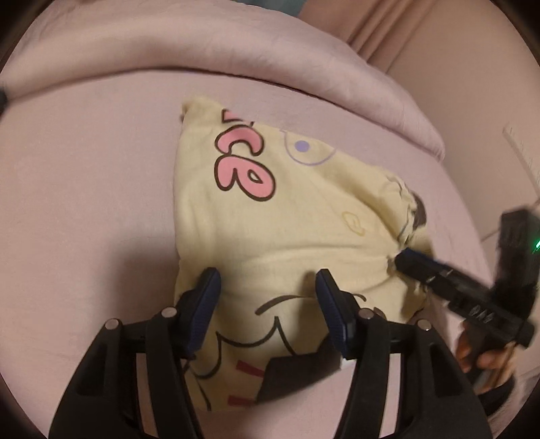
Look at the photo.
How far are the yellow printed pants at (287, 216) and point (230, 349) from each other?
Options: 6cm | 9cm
9cm
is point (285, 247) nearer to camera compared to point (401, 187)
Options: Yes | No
Yes
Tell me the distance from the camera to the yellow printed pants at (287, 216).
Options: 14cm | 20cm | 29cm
14cm
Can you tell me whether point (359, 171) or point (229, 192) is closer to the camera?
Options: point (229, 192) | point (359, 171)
point (229, 192)
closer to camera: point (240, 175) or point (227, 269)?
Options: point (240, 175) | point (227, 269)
point (227, 269)
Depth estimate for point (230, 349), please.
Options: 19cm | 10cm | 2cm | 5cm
10cm
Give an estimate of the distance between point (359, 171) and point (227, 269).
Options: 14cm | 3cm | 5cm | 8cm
14cm
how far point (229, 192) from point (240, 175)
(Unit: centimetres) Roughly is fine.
2cm
